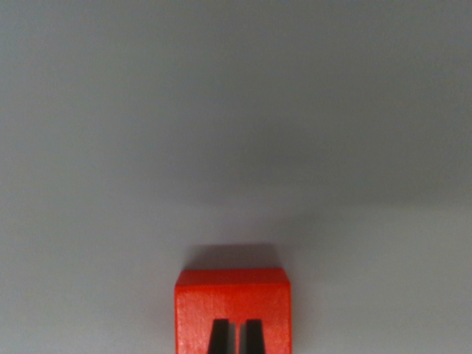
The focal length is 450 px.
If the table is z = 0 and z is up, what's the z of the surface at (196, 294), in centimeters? 2.0 centimetres.
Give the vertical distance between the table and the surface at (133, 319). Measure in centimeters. 0.0 centimetres.
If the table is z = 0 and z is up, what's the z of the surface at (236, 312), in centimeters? 2.0 centimetres.
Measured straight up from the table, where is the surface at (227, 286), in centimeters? 1.9 centimetres.
